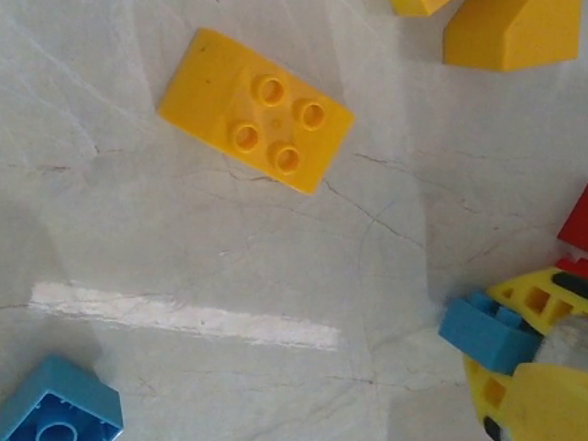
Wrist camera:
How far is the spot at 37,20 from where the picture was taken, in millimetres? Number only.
147
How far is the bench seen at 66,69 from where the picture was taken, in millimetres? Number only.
155
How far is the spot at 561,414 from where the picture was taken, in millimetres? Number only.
84
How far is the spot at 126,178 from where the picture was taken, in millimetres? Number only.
174
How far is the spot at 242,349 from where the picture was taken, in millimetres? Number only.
215
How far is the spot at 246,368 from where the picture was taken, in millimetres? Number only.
219
